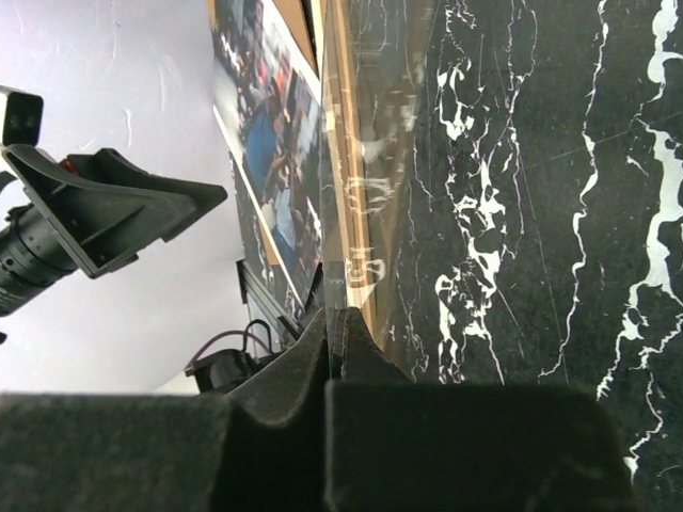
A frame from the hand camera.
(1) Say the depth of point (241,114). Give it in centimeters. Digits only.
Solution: 65.3
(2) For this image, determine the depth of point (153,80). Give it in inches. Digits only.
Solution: 28.5
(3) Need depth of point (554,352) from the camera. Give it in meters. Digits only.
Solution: 0.242
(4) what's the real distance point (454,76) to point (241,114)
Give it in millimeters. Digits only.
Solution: 449
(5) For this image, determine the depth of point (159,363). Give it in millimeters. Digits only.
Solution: 904
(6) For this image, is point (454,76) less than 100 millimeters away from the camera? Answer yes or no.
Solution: no
